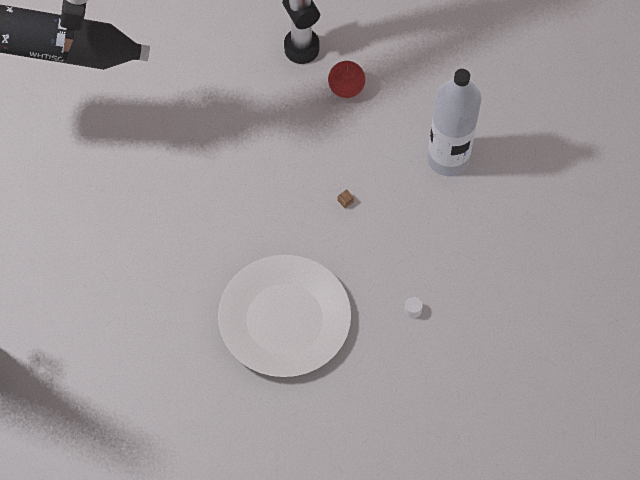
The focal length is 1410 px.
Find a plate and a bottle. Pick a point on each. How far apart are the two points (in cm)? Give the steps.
Plate: at (284, 315), depth ≈ 276.7 cm
Bottle: at (453, 124), depth ≈ 273.1 cm
Offset in the image plane ≈ 49.5 cm
Depth offset = 276.7 - 273.1 = 3.6 cm
Straight-line distance = √(offset in the image plane² + depth offset²) = √(49.5² + 3.6²) = 49.6 cm
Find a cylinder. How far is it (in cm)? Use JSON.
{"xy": [413, 307], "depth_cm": 275.0}
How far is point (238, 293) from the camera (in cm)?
277.6
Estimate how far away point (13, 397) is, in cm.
269.2
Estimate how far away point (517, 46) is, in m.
3.058
